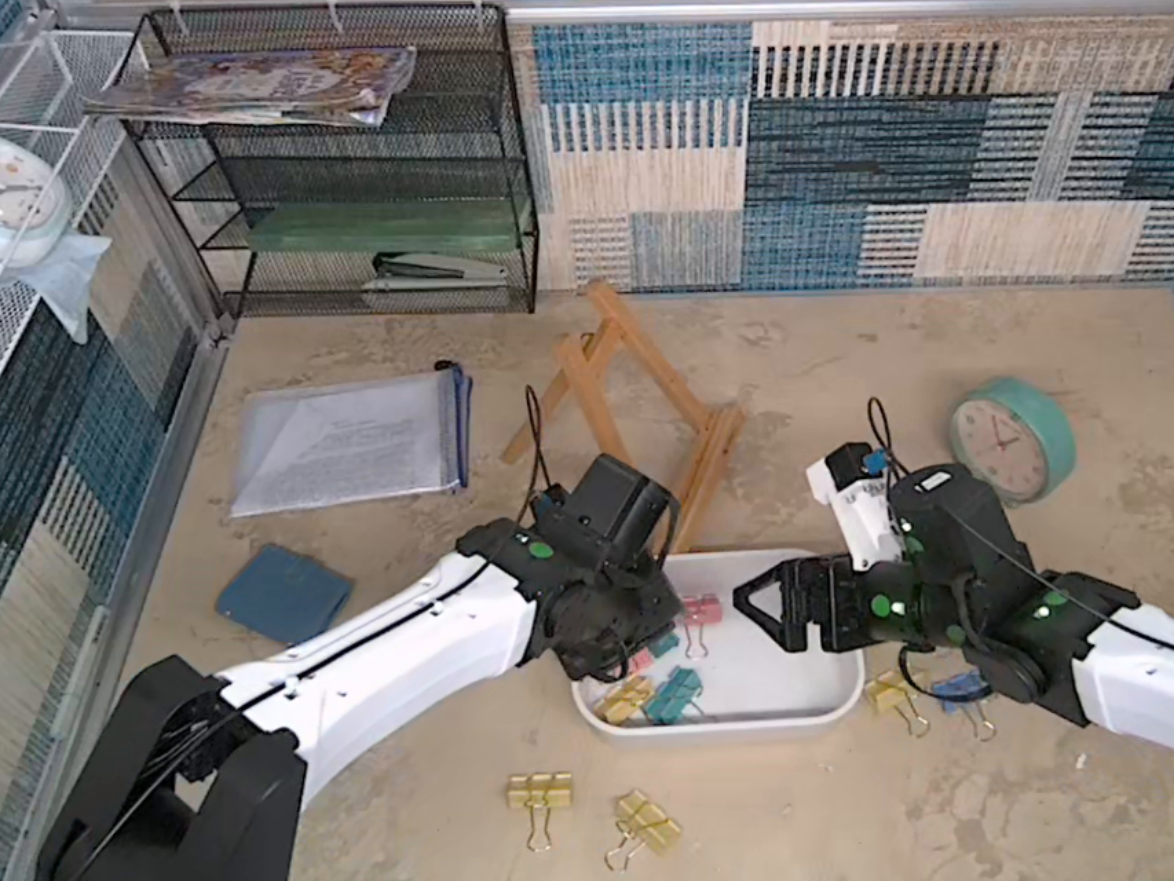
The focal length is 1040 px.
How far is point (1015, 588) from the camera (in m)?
0.665
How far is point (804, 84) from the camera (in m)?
1.058
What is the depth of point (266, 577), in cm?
98.8
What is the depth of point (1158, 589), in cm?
99.0
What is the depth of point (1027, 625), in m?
0.628
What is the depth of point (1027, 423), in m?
0.957
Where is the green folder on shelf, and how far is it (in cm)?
(443, 227), 102.4 cm
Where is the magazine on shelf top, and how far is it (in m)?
(241, 86), 0.891 m
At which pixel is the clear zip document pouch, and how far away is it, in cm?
(406, 434), 108.9 cm
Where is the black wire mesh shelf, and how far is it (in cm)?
(430, 205), 115.0 cm
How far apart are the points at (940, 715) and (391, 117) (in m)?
0.686
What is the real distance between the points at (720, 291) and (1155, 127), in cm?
50.3
